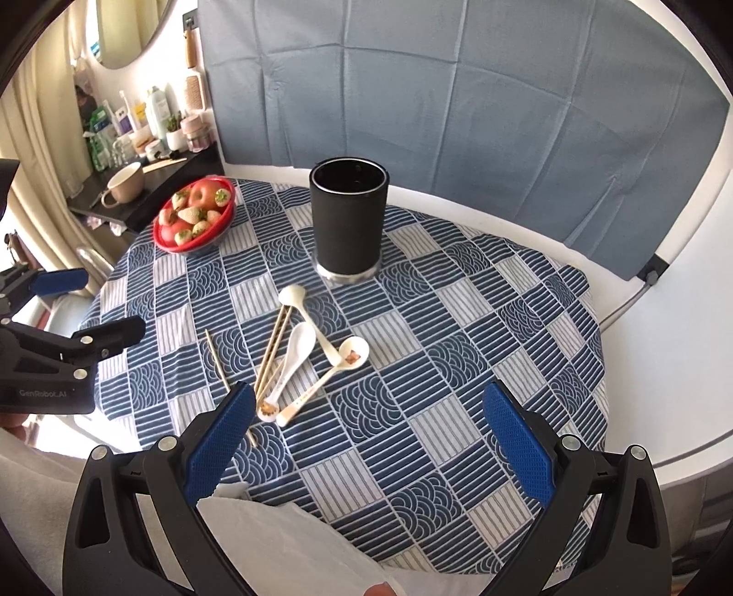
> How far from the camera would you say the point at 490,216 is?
22 in
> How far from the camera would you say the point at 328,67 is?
15 in
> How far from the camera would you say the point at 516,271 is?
19 in
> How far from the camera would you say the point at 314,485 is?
11 in
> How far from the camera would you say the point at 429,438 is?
12 in
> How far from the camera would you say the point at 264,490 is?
10 in
